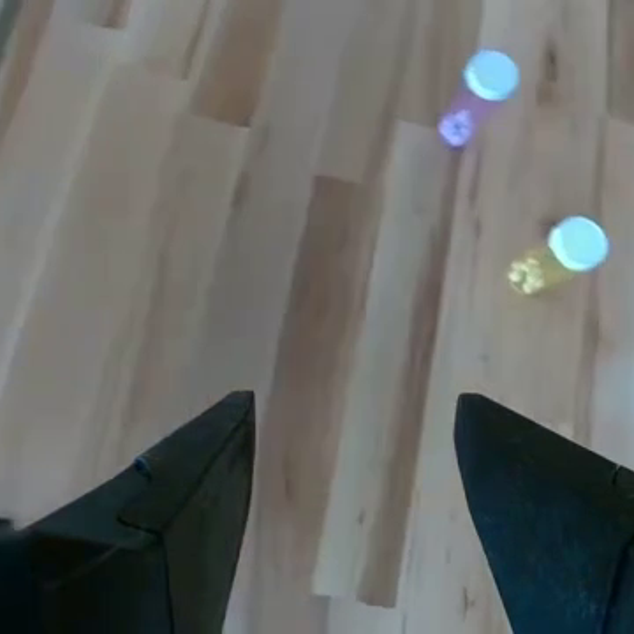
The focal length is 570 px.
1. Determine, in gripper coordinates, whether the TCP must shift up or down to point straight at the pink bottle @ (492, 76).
Up.
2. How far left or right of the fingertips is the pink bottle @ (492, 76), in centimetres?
8.4cm right.
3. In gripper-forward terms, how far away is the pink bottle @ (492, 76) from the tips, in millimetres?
Approximately 232mm.
